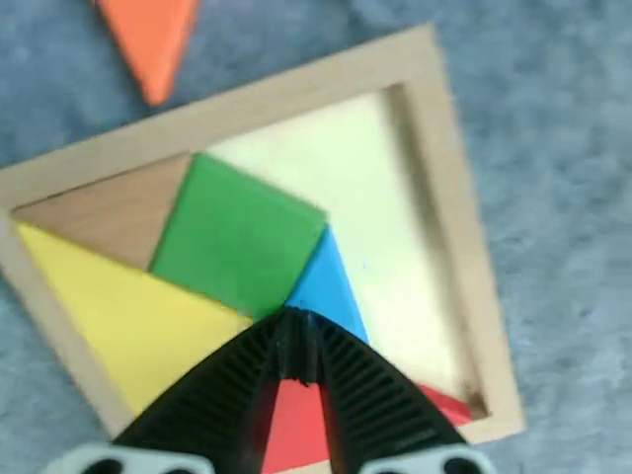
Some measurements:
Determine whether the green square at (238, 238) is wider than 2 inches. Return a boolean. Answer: False
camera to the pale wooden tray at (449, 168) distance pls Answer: Estimated at 4.2 inches.
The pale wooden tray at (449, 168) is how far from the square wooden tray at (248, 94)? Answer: My estimate is 1.9 inches.
